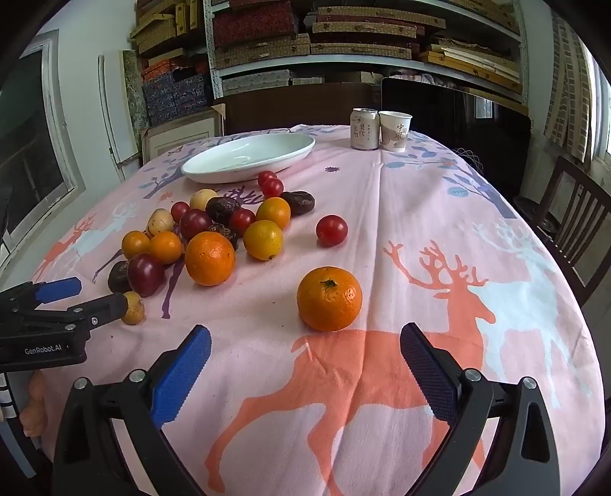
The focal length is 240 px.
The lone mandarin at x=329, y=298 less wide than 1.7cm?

No.

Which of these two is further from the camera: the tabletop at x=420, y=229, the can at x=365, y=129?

I'd go with the can.

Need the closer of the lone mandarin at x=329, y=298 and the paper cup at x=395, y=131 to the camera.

The nearer one is the lone mandarin.

